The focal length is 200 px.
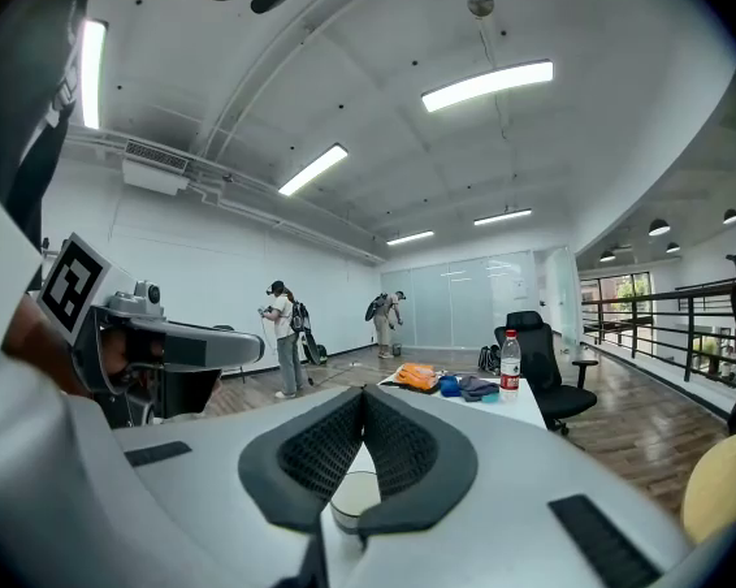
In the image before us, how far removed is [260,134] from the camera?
2.211 metres

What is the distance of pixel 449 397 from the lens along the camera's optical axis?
635 millimetres

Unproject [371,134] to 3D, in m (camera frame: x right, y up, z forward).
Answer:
(0.060, 2.450, 2.518)

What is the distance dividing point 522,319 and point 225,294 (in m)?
4.065

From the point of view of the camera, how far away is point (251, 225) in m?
3.349

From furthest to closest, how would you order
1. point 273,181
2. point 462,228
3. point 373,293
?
point 373,293 > point 462,228 > point 273,181

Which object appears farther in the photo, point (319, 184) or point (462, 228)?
point (462, 228)

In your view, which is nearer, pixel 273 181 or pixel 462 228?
pixel 273 181

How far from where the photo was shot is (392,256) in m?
6.215

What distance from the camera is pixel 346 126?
7.658 ft

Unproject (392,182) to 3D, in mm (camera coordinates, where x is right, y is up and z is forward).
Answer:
(513, 2333, 3772)

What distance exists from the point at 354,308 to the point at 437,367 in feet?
9.176

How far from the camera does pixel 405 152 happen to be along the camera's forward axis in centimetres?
293.3

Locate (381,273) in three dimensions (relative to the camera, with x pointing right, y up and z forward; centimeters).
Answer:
(44.5, 65.8, 636.5)

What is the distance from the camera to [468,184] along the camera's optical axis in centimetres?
370.1

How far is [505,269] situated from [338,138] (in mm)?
4559

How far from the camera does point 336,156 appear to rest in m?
1.954

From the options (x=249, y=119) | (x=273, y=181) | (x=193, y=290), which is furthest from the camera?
(x=273, y=181)

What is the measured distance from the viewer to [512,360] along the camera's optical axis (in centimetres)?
53.7

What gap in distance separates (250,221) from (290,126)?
6.283 ft

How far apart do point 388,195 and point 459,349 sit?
13.689 ft

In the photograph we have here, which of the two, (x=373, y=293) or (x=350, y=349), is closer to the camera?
(x=350, y=349)

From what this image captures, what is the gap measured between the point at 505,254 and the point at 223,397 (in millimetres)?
6176
